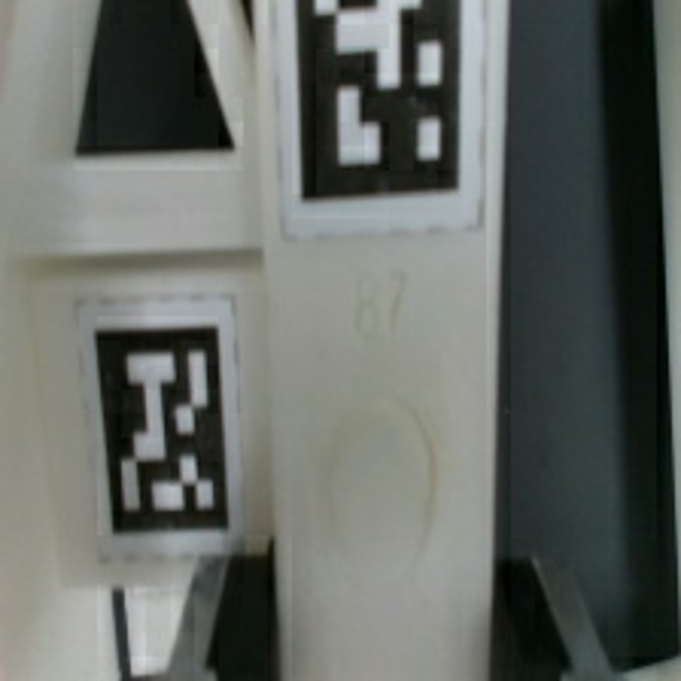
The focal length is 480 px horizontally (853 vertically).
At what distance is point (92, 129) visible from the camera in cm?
16.9

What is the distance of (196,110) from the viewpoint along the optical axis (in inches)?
6.58

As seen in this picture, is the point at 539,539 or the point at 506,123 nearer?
the point at 506,123

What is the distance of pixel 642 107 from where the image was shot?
162mm

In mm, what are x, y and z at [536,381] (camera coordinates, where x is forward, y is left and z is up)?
(175, -70, -10)

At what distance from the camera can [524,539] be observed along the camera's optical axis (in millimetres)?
184

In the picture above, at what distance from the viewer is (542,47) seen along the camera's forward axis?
0.160 meters

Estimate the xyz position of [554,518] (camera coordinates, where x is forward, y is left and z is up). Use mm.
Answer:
(182, -79, -39)

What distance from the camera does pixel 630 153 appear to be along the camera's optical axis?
164 mm

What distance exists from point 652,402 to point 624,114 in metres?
0.060

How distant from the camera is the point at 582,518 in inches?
7.16

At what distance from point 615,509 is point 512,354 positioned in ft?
0.174

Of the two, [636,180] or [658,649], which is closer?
[636,180]

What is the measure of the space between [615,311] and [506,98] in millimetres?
58

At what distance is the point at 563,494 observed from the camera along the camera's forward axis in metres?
0.181

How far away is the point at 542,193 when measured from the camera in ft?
0.546

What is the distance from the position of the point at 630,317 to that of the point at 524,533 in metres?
0.058

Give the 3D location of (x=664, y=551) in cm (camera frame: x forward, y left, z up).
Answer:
(18.2, -12.1, -4.6)
